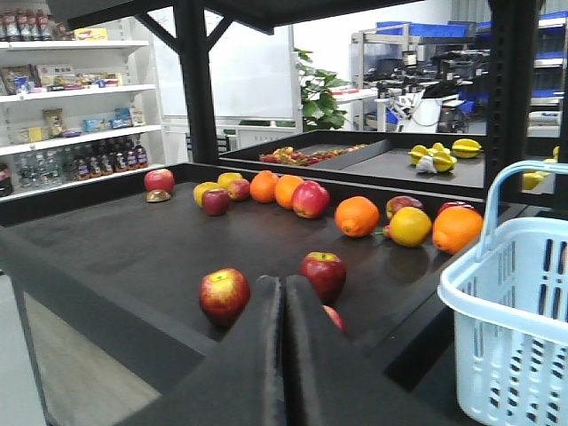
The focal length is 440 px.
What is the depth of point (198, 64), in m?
1.545
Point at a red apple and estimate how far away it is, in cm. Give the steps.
Pixel: (311, 197)
Edges: (301, 216), (319, 184)
Size in pixels = √((319 − 301)² + (216 − 184)²) = 37 px
Real size ≈ 9.2 cm
Depth = focal length × real size ÷ size in pixels = 440 × 9.2 ÷ 37 = 109.4 cm
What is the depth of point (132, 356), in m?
0.617
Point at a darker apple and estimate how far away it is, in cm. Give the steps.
Pixel: (216, 199)
Edges: (202, 201), (230, 201)
Size in pixels = 230 − 202 = 28 px
Real size ≈ 7.5 cm
Depth = focal length × real size ÷ size in pixels = 440 × 7.5 ÷ 28 = 117.9 cm
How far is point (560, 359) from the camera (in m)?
0.374
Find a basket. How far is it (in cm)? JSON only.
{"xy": [506, 288], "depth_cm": 57.6}
